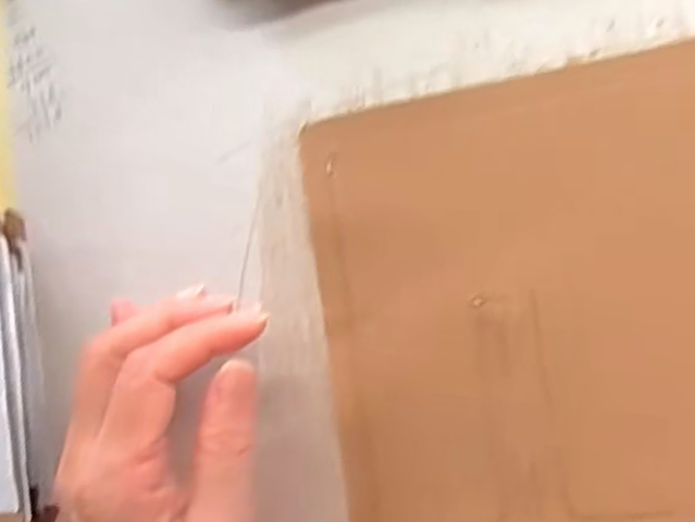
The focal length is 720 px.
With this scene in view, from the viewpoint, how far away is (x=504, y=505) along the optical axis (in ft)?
0.925

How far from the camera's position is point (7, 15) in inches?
13.87

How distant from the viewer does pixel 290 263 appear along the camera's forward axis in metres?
0.313

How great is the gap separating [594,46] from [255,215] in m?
0.161

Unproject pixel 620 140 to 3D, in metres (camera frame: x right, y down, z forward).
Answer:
(0.112, -0.049, 0.288)

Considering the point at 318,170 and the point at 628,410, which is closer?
the point at 628,410

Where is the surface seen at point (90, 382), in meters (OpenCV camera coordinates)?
(-0.091, 0.044, 0.267)

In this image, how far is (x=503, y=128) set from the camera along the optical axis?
300mm

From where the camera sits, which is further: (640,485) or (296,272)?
(296,272)

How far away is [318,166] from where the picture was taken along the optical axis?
12.35 inches

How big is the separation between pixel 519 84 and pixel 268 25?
11.4 centimetres

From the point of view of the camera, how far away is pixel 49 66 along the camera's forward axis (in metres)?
0.348

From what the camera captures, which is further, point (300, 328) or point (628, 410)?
point (300, 328)

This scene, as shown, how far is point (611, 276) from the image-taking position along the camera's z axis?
0.283 m

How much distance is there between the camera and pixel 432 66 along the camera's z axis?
1.021ft

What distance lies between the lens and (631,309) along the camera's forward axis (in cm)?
28.0

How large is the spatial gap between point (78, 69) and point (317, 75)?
4.38 inches

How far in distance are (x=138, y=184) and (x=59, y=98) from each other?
57 millimetres

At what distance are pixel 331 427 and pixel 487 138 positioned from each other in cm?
13.8

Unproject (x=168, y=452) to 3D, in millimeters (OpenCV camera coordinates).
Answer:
(-61, 67, 255)

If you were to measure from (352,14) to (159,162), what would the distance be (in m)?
0.107
